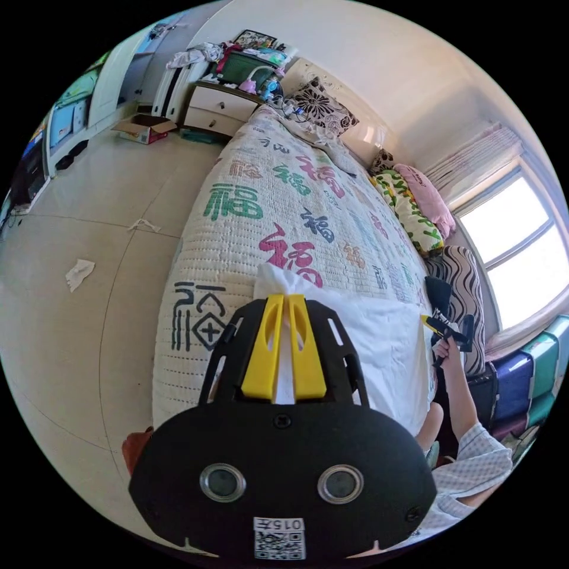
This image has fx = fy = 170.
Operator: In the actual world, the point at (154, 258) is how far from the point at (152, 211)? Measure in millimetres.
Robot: 290mm.
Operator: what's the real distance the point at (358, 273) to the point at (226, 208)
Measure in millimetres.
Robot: 306mm.
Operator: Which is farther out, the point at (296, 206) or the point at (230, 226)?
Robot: The point at (296, 206).
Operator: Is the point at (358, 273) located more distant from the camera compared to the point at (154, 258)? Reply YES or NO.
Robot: NO.
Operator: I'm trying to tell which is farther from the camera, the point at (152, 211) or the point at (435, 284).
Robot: The point at (435, 284).
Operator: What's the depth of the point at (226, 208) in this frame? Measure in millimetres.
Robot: 248mm.
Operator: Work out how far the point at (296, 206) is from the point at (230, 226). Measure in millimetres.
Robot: 179mm.
